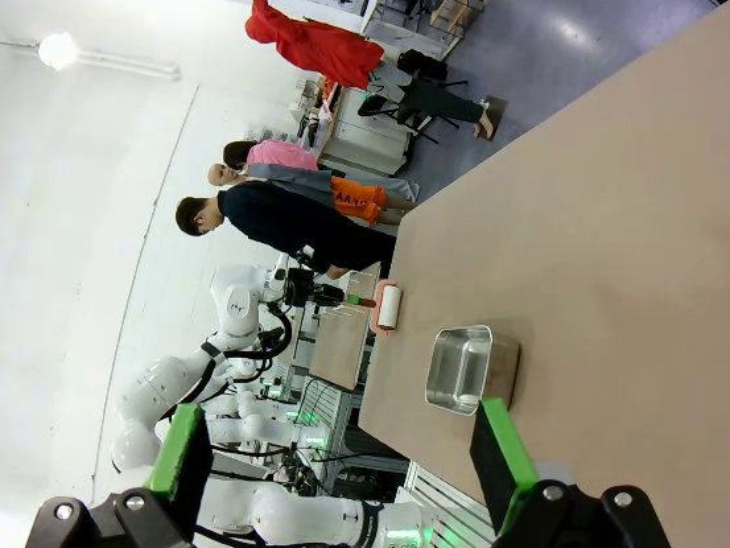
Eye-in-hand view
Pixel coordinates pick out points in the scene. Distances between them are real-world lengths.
point (325, 329) to point (37, 16) dist	16.0 ft
farther from lens, point (432, 46) or point (325, 329)	point (432, 46)
camera-to-point (174, 206) distance	16.8 ft
distance from point (432, 46) to point (174, 206)	10.7 ft
viewer distance to point (493, 45)	10.1 ft
point (37, 16) distance to camera	12.9 ft
distance between point (493, 45) and point (168, 163)	12.4 ft
